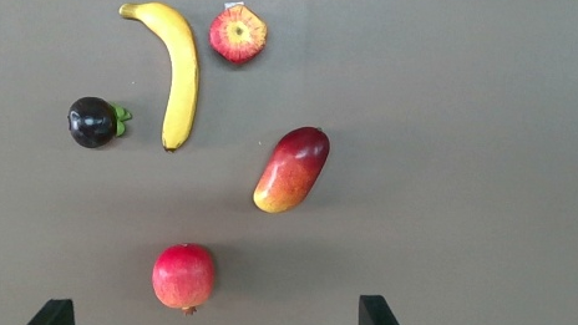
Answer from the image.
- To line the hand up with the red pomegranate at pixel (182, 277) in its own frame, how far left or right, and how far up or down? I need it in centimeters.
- 7.2 cm to the left / 15.5 cm down
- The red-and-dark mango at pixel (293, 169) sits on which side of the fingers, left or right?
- right
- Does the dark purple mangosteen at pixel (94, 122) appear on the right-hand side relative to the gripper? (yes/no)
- no
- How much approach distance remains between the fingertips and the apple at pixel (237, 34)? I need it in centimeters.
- 41.4 cm
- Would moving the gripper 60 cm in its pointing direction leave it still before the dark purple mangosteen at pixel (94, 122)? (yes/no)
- no
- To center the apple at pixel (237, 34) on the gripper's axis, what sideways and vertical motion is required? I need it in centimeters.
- 0.6 cm to the left / 13.4 cm up
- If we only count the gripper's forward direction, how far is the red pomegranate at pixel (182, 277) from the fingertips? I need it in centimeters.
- 40.2 cm
